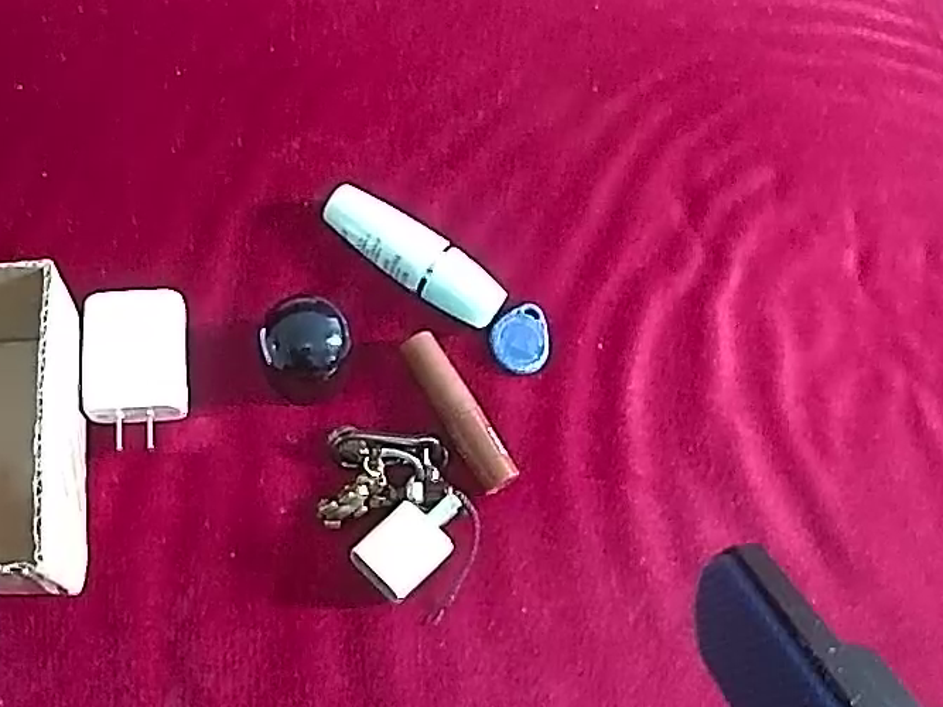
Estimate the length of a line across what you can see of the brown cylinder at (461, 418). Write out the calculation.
Actual size ≈ 7.4 cm
Edges: (417, 333), (498, 488)
Apparent size = √((498 - 417)² + (488 - 333)²) = 175 px
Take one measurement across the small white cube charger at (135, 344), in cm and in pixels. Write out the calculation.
Actual size ≈ 5.5 cm
Edges: (135, 290), (135, 420)
Apparent size = 420 - 290 = 130 px
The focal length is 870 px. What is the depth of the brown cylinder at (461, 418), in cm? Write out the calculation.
Depth = focal length × actual size / apparent size = 870 × 7.4 / 175 = 36.8 cm
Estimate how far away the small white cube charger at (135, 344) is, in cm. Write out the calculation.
Depth = focal length × actual size / apparent size = 870 × 5.5 / 130 = 36.8 cm
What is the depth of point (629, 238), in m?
0.41
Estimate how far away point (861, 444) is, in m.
0.38
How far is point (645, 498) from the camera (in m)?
0.36
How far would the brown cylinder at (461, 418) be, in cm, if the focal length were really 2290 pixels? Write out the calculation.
Depth = focal length × actual size / apparent size = 2290 × 7.4 / 175 = 96.8 cm
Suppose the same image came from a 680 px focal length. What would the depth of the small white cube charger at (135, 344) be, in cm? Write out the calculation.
Depth = focal length × actual size / apparent size = 680 × 5.5 / 130 = 28.8 cm
